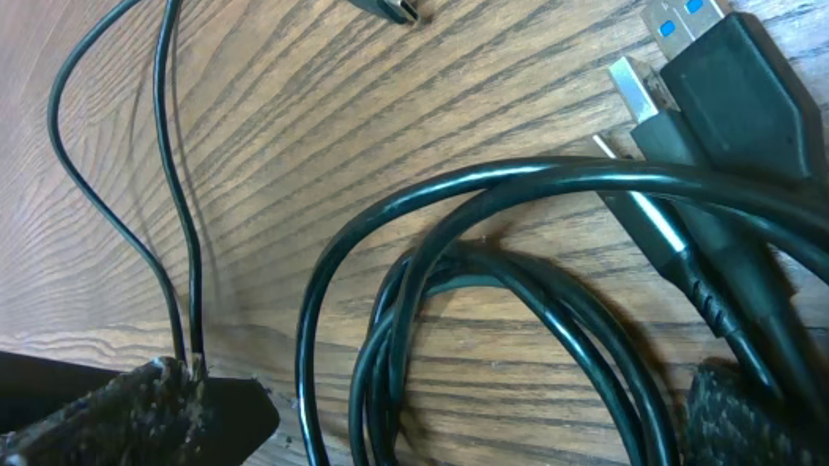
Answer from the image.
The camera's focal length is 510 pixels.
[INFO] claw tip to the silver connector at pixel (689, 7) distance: 85 mm
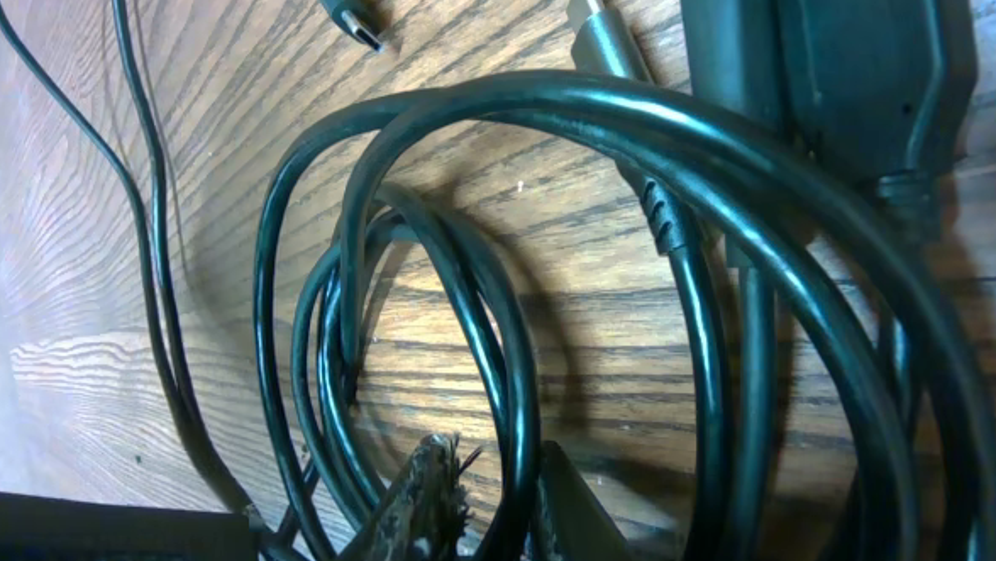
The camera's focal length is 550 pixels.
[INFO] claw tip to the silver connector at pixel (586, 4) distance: 78 mm
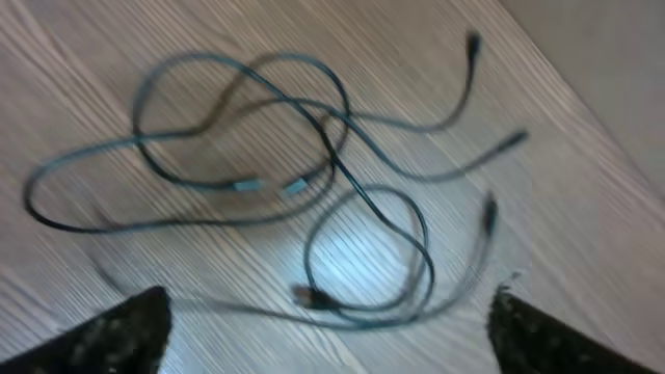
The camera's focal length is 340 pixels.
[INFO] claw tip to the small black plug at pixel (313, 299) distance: 247 mm
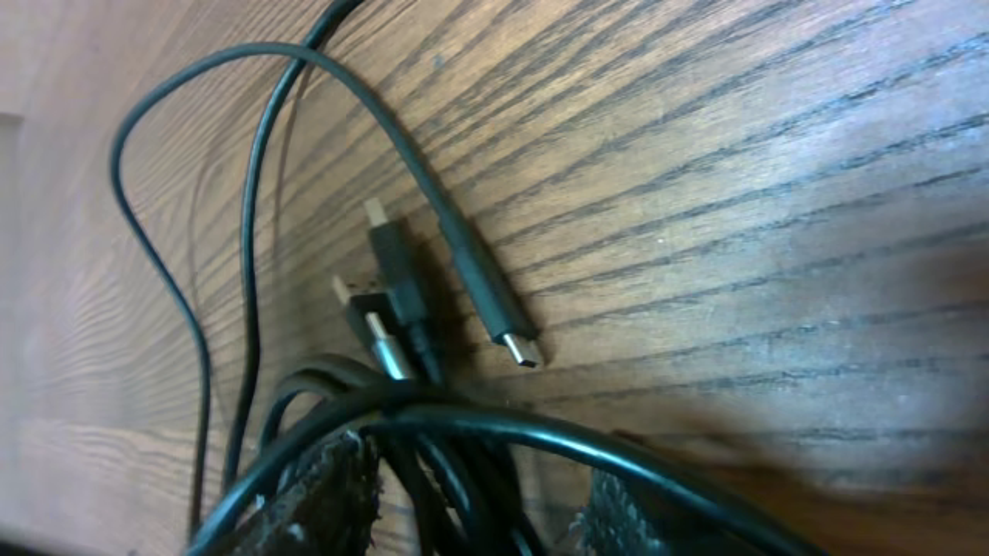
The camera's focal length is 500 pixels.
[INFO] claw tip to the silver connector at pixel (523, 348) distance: 24 mm
